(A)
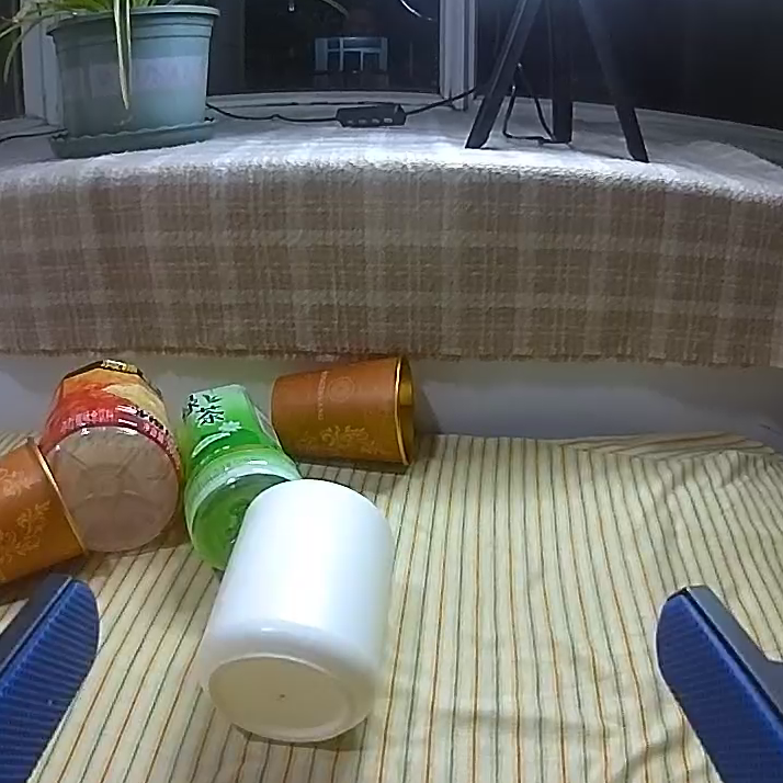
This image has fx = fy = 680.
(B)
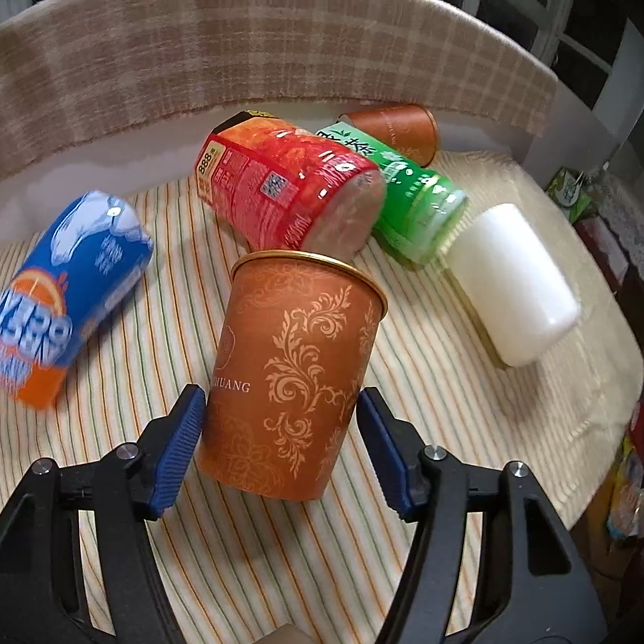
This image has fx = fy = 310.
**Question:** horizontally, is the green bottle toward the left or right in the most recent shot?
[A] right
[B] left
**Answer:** A

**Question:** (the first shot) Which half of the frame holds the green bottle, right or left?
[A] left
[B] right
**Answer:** A

